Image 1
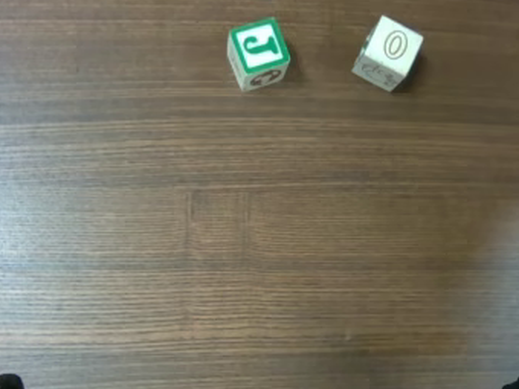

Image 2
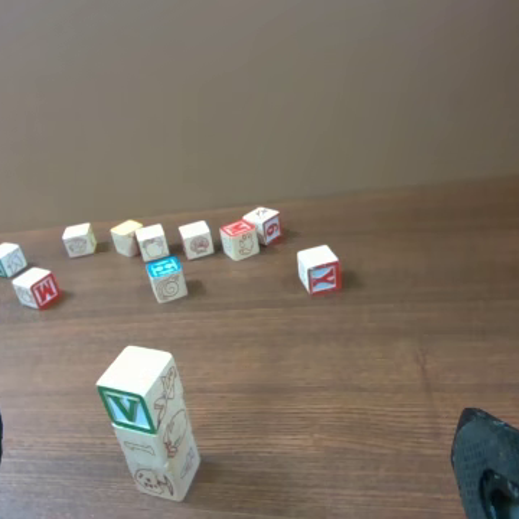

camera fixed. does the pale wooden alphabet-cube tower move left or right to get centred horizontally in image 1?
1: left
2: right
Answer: 1
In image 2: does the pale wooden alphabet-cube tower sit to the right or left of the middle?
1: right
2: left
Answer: 2
